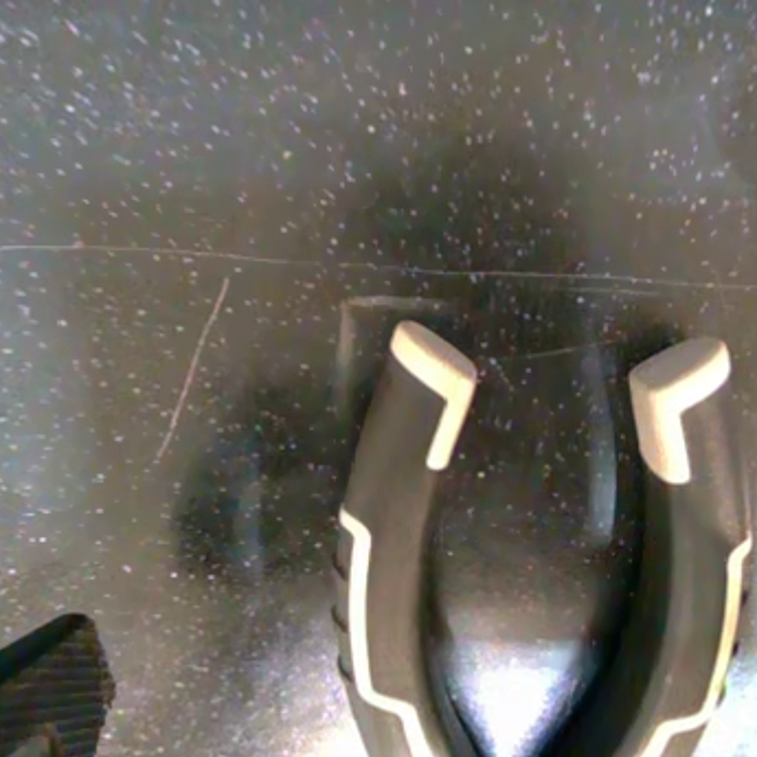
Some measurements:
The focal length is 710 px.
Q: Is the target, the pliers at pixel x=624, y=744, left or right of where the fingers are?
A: Right, as far as I can tell.
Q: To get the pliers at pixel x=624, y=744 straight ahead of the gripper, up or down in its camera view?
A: Down.
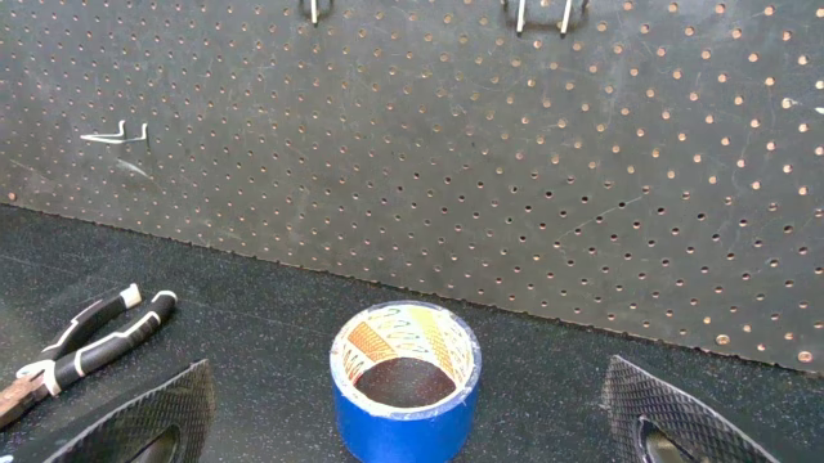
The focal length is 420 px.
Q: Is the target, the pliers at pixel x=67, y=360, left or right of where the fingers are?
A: Left, as far as I can tell.
